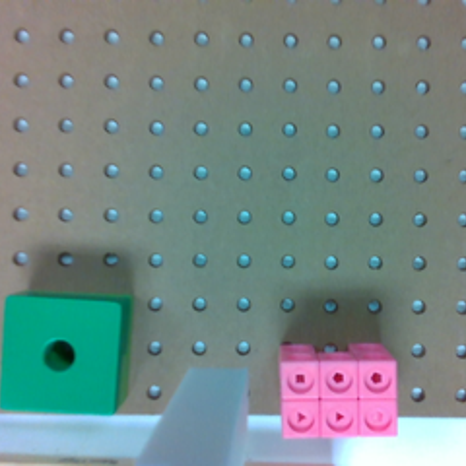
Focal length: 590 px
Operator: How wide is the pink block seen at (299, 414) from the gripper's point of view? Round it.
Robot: ~0.02 m
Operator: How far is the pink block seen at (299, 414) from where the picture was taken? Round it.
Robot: ~0.30 m
